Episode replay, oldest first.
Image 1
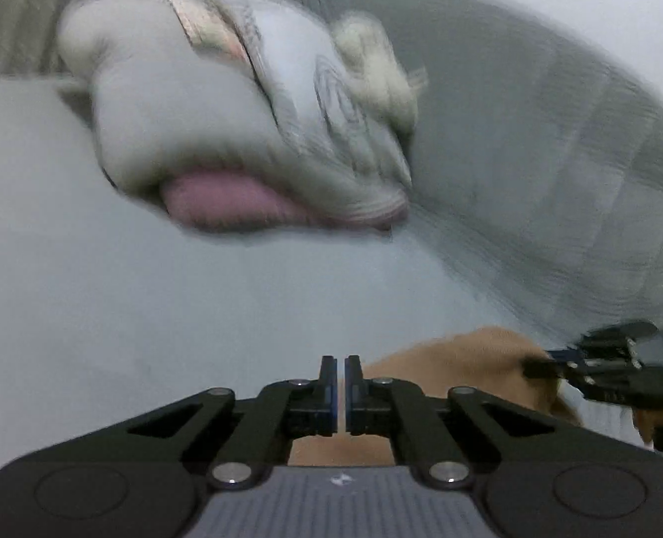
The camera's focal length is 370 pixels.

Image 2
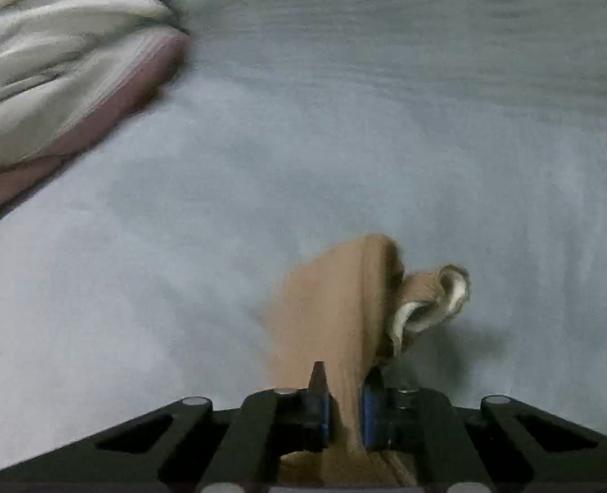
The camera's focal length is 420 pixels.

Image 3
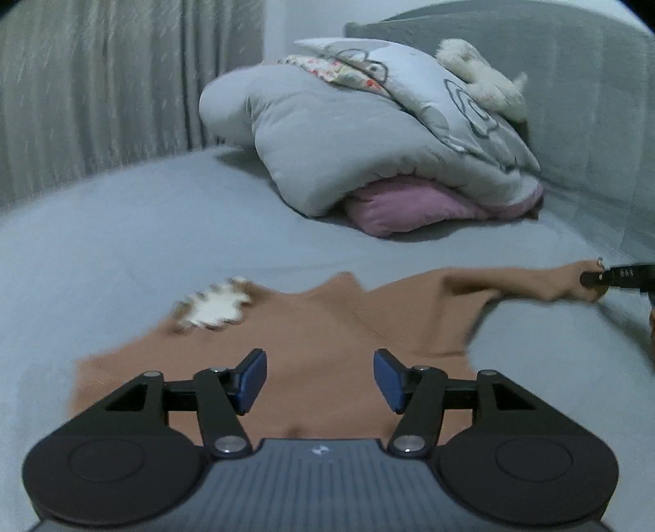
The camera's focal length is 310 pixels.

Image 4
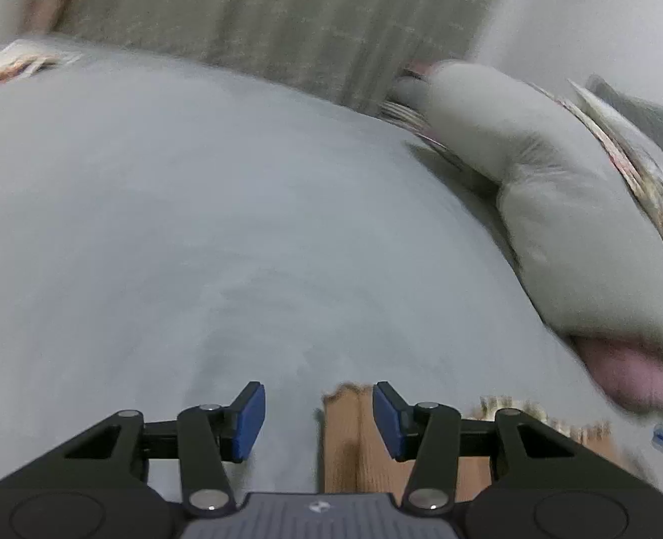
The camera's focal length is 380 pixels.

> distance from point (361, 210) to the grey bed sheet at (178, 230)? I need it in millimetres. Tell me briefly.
Best guess: 261 mm.
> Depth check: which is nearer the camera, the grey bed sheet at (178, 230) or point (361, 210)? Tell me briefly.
Looks like the grey bed sheet at (178, 230).
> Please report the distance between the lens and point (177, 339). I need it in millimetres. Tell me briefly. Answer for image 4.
Approximately 232 mm.
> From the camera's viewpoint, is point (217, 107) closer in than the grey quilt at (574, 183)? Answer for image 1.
Yes
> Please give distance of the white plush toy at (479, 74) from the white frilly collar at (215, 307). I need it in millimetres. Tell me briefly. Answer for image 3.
Roughly 704 mm in a straight line.
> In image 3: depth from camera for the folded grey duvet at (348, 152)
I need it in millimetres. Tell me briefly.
Estimated at 423 mm.
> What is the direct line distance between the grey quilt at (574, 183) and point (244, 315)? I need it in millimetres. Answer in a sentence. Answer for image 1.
They're about 658 mm apart.
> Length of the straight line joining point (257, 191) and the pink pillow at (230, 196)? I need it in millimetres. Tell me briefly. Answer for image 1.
Just about 45 mm.
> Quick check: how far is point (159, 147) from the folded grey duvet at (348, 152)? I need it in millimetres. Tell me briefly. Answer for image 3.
~1881 mm
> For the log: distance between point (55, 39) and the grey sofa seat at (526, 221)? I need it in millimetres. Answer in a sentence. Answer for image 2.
They're about 543 mm apart.
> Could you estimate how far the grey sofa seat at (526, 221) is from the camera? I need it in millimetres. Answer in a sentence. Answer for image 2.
The camera is 267 mm from the grey sofa seat at (526, 221).
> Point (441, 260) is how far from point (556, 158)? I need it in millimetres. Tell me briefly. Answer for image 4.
approx 275 mm
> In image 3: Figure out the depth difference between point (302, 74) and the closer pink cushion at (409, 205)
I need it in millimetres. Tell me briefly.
Just about 87 mm.
